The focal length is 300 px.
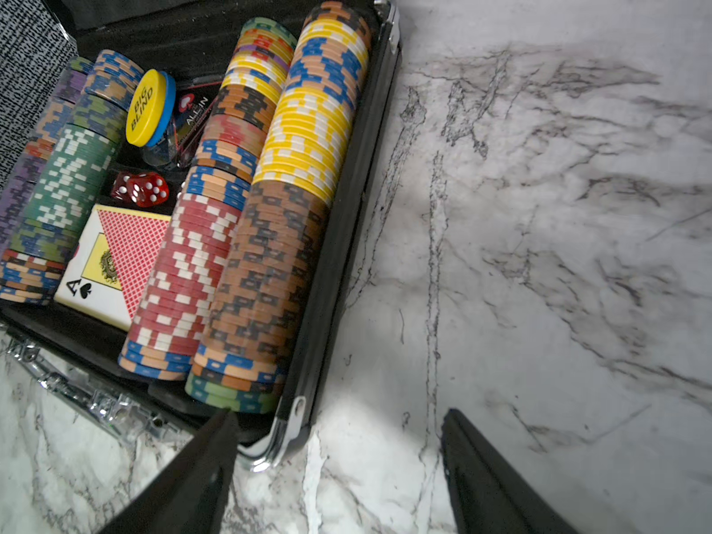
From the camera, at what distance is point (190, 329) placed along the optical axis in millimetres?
124

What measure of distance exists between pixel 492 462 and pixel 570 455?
0.193 ft

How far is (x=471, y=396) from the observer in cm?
12.3

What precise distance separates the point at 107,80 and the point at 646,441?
356 millimetres

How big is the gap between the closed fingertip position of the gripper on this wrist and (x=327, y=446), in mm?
49

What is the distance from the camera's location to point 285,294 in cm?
11.8

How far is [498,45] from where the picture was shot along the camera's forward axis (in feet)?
0.52

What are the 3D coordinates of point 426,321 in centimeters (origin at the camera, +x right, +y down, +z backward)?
(3.1, 2.3, -13.6)

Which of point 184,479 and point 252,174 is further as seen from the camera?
point 252,174

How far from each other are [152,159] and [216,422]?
204mm

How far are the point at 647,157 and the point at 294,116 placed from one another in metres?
0.15

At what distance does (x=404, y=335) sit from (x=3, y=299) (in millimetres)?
262

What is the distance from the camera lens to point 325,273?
11.7 cm

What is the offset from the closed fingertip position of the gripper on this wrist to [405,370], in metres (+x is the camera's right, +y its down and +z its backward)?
(0.025, -0.007, -0.038)

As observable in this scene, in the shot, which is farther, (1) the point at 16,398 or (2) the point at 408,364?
(1) the point at 16,398

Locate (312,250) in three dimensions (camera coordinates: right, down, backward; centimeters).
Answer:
(-1.9, -0.7, -12.6)

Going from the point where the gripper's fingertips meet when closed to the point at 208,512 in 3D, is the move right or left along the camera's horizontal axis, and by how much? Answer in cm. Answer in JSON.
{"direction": "left", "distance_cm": 3.5}

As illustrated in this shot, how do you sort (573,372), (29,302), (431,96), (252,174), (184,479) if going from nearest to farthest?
(184,479)
(573,372)
(252,174)
(431,96)
(29,302)

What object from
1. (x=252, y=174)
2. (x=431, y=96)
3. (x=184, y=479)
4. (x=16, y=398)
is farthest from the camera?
(x=16, y=398)

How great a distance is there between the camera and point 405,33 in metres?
0.18

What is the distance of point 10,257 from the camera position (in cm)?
18.7

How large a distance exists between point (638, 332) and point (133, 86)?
1.099 ft

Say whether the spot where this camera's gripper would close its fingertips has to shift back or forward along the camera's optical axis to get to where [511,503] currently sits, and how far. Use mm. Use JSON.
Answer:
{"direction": "back", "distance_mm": 34}

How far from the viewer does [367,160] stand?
13.9 centimetres

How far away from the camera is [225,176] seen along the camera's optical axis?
0.457 feet

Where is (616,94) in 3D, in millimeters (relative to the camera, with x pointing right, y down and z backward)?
(114, -70, -135)

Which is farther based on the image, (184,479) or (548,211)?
(548,211)
